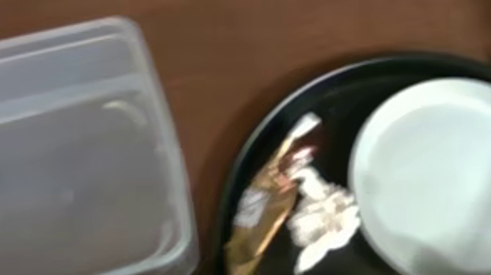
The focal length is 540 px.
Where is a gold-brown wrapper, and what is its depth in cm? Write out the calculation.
Position in the image: (266, 202)
Opposite edges: (243, 196), (287, 215)
Span in pixels = sqrt((287 - 243)**2 + (215 - 196)**2) = 48 px
Real span ~ 4.1 cm
Depth = focal length * real span / span in pixels = 540 * 4.1 / 48 = 46.1 cm
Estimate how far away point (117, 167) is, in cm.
46.4
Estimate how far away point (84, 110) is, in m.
0.477
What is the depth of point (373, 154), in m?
0.474
